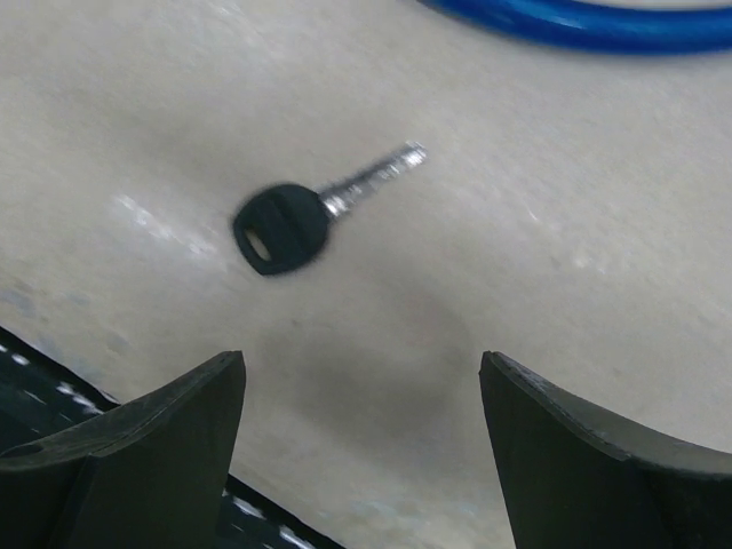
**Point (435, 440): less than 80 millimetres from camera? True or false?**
false

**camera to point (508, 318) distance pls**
approx. 159 millimetres

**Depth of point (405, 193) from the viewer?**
approx. 153 millimetres

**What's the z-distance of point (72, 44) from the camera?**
approx. 149 millimetres

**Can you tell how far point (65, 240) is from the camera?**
approx. 160 millimetres

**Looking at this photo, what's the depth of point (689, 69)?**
approx. 144 millimetres

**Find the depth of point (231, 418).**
approx. 134 millimetres

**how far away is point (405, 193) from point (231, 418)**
approx. 82 millimetres

